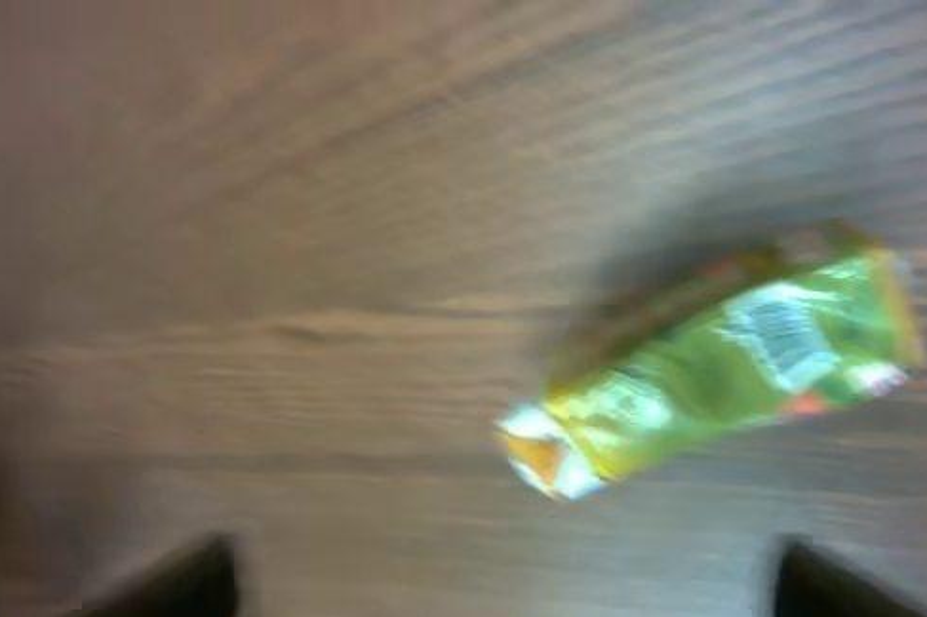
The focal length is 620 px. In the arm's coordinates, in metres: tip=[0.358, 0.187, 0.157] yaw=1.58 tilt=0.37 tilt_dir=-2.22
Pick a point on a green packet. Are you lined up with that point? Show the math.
Green packet: at (777, 339)
Spot straight below the gripper: (601, 388)
Gap right in the picture: about 0.049 m
Gap up in the picture: about 0.019 m
Picture right, in the arm's axes = (cos(yaw), sin(yaw)) = (cos(1.58), sin(1.58)) = (-0.009, 1.000)
Picture up, in the arm's axes = (-sin(yaw), cos(yaw)) = (-1.000, -0.009)
Move = gap right * picture right + gap up * picture up = 0.049 * (-0.009, 1.000) + 0.019 * (-1.000, -0.009) = (-0.019, 0.049) m
Target = tip + move = (0.358, 0.187) + (-0.019, 0.049) = (0.339, 0.236) m
Length of the move = sqrt((-0.019)^2 + 0.049^2) = 0.053 m
Lined up (within 0.02 m)? 0.053 >= 0.02, so no
